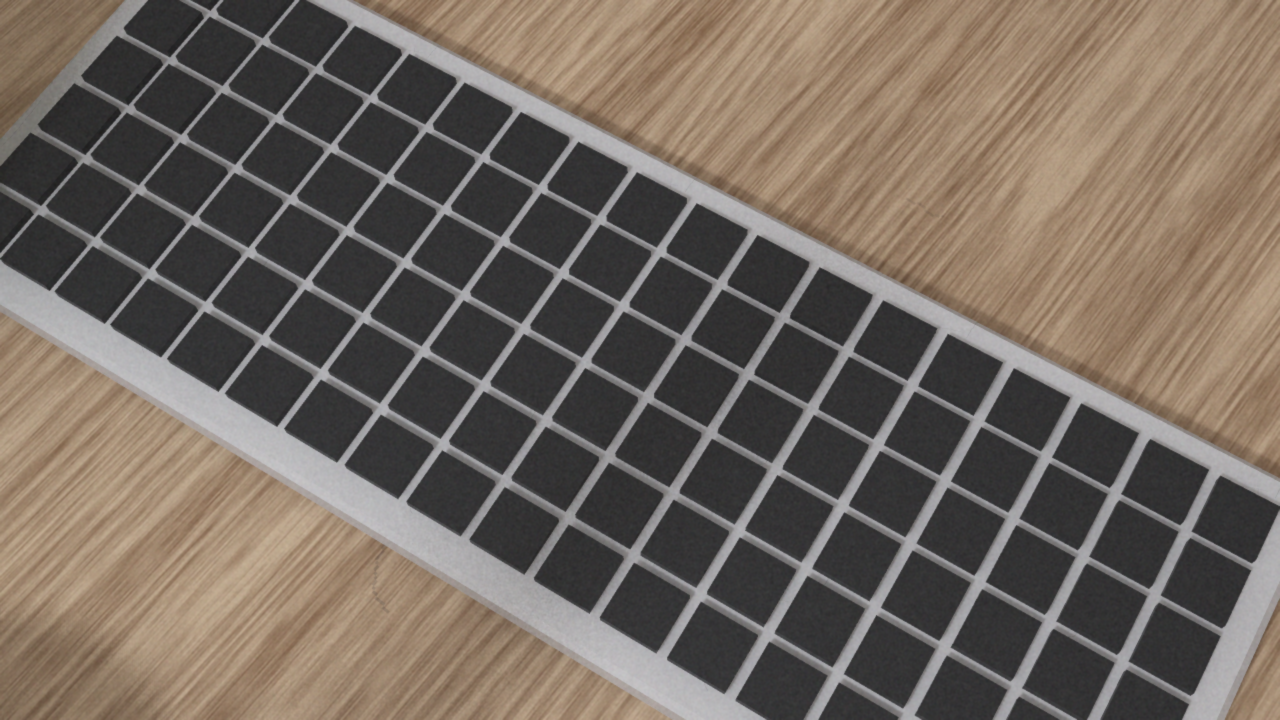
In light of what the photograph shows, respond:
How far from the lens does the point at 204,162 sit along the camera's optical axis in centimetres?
43.0

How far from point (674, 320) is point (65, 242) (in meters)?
0.166

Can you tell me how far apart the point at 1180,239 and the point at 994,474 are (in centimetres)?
9.9

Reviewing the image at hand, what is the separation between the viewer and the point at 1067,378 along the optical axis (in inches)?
15.90

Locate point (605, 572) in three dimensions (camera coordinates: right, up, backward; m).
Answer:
(-0.008, -0.052, -0.381)

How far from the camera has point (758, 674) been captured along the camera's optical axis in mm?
370

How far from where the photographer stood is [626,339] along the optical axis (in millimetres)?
406

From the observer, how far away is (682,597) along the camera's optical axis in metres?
0.378

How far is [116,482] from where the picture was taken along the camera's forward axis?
16.14 inches

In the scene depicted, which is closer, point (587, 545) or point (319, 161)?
point (587, 545)

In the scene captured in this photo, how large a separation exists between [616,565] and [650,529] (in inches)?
0.53

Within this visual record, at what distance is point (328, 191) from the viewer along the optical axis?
426mm

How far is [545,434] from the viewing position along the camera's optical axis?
396 millimetres

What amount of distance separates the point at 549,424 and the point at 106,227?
0.136m

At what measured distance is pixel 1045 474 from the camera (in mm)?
390

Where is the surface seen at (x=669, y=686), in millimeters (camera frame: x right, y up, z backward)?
(7, -78, -373)

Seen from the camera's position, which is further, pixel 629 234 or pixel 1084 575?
pixel 629 234

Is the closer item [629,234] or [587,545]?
[587,545]

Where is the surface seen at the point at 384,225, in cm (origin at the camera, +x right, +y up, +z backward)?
(-6.9, 3.6, -42.1)

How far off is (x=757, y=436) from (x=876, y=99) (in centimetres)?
12.0

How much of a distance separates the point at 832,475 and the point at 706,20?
0.507 feet
